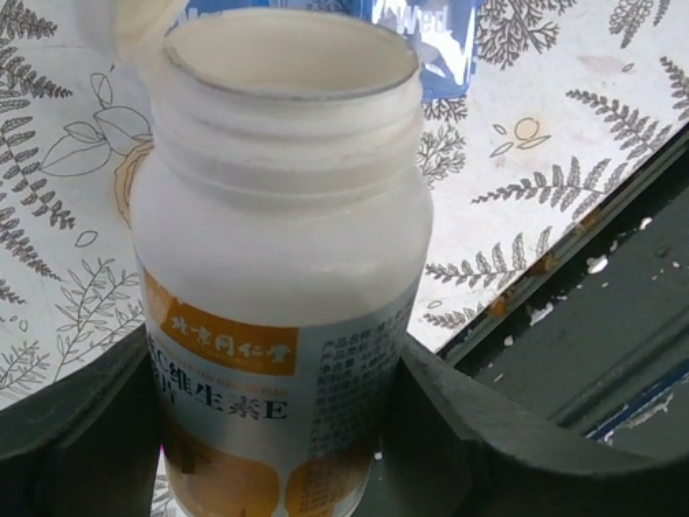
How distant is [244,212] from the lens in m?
0.076

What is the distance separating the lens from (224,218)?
0.077 meters

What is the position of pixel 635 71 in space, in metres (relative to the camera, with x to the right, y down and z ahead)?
(0.088, -0.057, 0.189)

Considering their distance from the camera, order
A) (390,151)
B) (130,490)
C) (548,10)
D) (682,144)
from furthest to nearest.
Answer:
(682,144), (548,10), (130,490), (390,151)

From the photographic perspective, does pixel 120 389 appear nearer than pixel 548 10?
Yes

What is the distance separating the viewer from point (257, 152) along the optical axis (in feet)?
0.234

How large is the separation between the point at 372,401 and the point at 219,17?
6.9cm

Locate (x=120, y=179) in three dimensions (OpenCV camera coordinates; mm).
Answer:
(-75, -26, 189)

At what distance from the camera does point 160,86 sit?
75mm

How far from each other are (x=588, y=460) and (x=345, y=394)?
0.040 meters

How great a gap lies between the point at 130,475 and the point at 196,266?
0.048 m

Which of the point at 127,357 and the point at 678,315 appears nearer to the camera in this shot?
the point at 127,357

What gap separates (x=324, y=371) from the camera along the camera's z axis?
3.57 inches

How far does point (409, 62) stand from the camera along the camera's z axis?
0.271 ft

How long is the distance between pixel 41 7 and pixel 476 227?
155mm

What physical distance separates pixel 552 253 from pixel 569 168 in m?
0.031

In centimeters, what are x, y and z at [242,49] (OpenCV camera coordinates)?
(-1.5, -3.0, 8.3)

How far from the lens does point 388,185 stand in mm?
82

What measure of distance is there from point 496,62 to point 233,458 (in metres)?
0.142

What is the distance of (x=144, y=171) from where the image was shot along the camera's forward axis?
0.083 m

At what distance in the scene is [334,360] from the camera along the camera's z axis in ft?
0.295

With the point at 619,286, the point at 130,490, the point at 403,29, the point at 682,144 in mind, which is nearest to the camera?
the point at 130,490

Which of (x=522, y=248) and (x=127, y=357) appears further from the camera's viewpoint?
(x=522, y=248)
